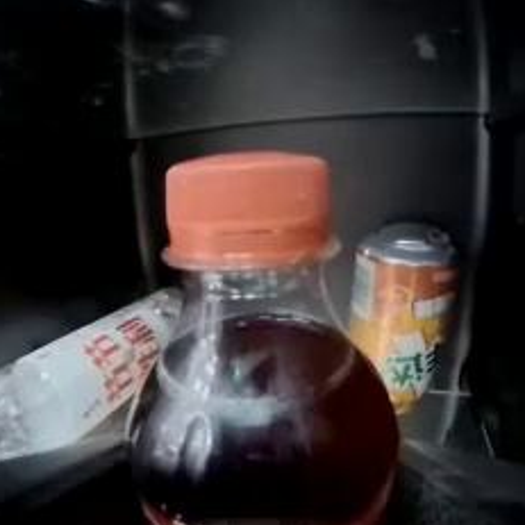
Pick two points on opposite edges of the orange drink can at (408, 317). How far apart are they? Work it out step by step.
Physical size ≈ 6.5 cm
Edges: (348, 309), (449, 323)
Apparent size = sqrt((449 - 348)^2 + (323 - 309)^2) = 102 px
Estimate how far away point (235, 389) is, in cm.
6.1
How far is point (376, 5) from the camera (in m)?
0.20
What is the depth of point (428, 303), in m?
0.19
